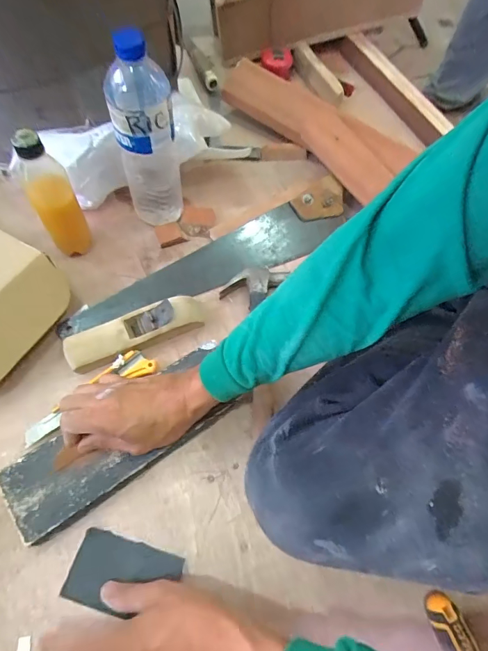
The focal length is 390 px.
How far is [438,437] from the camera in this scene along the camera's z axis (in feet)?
1.191

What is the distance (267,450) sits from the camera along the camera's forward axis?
37.5cm

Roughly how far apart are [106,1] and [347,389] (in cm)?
59.1

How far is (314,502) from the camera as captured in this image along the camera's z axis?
34.0 centimetres

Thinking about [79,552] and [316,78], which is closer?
[79,552]

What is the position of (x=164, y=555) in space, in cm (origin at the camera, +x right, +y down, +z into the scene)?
(-8.7, 25.1, 42.8)

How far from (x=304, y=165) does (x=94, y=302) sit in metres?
0.445

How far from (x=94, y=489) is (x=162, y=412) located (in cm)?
12.0

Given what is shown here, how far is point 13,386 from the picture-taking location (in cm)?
48.9

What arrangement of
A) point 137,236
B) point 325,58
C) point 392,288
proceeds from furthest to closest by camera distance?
point 325,58
point 137,236
point 392,288

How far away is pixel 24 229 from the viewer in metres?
0.638

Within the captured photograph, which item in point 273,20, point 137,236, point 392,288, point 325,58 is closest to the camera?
point 392,288

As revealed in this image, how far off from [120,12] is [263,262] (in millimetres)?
407

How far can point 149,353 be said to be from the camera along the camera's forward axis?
52.3 centimetres

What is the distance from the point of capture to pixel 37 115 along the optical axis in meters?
0.528

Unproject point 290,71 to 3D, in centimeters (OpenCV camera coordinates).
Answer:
(9.5, -51.2, 79.0)

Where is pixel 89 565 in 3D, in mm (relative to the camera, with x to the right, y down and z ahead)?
(-165, 256, 418)

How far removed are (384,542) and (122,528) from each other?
0.278 m

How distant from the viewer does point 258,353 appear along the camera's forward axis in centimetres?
38.0

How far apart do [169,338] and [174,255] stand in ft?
0.506

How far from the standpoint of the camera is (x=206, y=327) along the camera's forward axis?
1.812 feet

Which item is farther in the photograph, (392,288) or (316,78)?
(316,78)

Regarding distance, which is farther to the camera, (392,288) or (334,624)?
(334,624)
